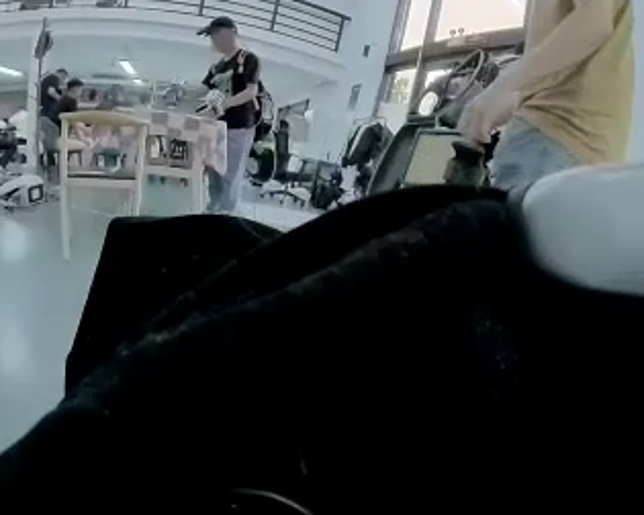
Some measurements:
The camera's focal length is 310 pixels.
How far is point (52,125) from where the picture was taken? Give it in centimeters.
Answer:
It's 273.5 cm away.
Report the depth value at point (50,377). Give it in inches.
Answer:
Somewhere near 23.5 in.
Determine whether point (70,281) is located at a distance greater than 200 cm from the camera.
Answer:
no
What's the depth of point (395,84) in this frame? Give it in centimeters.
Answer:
Roughly 481.6 cm.
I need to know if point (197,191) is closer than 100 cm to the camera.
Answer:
no
